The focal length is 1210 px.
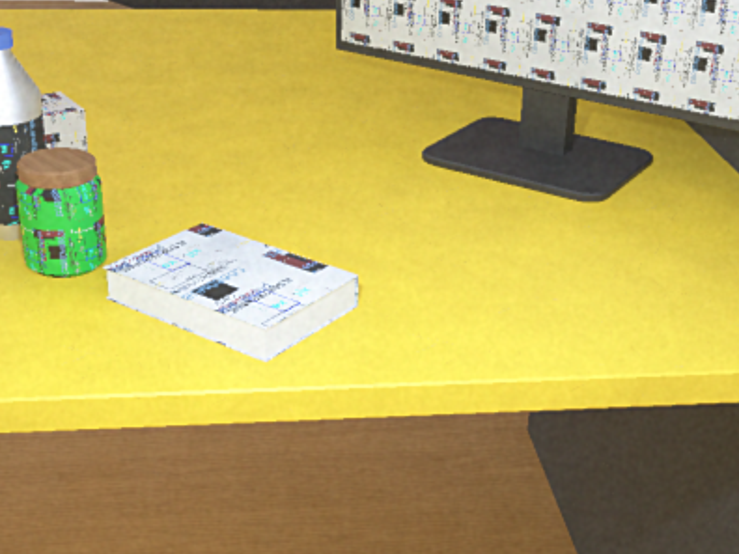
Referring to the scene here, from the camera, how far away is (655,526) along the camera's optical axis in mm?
1618

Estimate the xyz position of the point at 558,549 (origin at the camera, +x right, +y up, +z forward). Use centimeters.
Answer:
(31.7, -45.7, 202.1)

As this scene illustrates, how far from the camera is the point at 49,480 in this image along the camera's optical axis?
2.170 meters

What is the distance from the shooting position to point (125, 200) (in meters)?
1.212

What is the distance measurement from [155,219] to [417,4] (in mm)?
399

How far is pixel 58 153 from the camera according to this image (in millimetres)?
1049

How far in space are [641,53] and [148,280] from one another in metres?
0.563

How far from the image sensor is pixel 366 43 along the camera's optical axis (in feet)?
4.610

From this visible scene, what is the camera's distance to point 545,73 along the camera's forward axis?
1.294 meters

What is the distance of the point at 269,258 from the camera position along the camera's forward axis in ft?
3.378

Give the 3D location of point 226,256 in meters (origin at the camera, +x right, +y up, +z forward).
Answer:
(-0.121, 0.017, 1.031)

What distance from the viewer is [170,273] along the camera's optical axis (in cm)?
100.0
